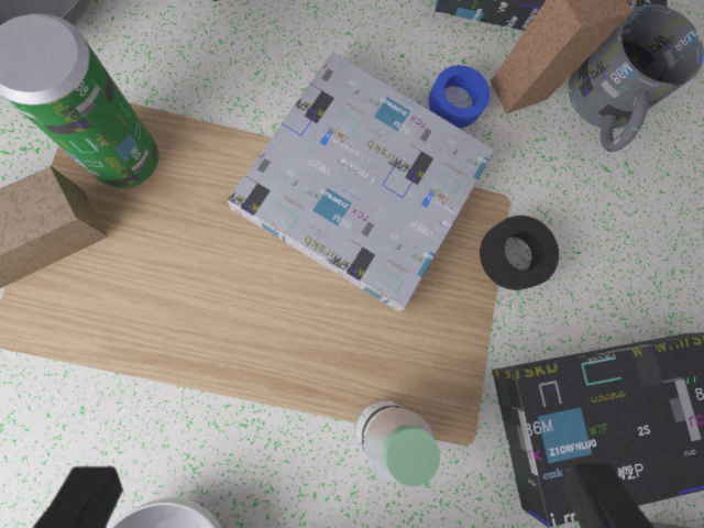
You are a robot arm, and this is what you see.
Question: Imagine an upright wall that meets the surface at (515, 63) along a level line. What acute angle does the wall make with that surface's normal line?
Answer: 90 degrees

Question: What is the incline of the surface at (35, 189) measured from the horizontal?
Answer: 0 degrees

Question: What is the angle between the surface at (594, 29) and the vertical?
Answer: 1 degree

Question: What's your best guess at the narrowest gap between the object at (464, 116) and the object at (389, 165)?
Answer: 1.1 cm

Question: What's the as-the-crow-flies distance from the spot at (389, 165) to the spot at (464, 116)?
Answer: 8.3 cm

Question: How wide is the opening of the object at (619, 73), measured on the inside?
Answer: 6.6 cm

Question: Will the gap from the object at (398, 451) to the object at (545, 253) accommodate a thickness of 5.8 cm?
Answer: yes

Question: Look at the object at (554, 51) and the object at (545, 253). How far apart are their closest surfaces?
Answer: 10.0 cm

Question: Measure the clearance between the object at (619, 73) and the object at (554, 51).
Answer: 2.2 cm

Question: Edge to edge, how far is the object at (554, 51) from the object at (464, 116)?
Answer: 1.5 cm

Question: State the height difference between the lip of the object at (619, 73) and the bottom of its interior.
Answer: 6.5 cm

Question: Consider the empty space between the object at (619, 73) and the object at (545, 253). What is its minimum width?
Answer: 8.4 cm

